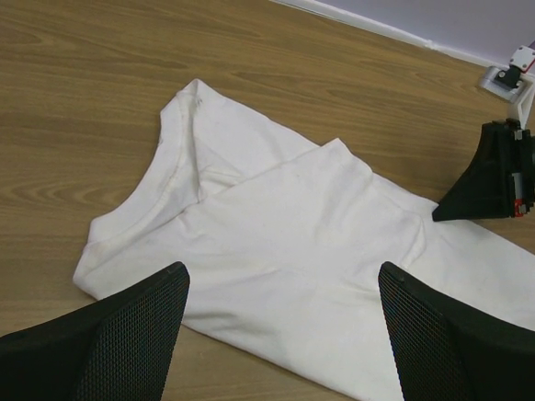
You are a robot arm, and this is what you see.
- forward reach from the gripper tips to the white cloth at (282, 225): 15 cm
